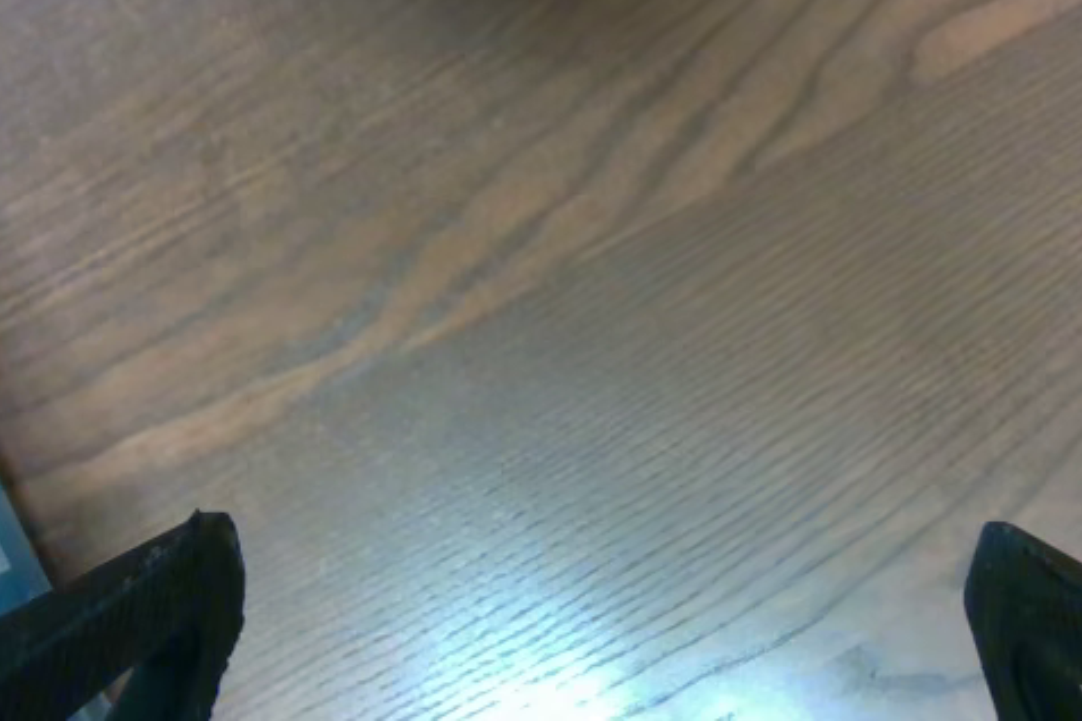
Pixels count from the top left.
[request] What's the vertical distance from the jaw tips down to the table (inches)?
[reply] 7.3 in
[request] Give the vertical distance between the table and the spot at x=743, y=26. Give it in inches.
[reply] 0.0 in
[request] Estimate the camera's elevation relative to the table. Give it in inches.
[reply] 11.0 in
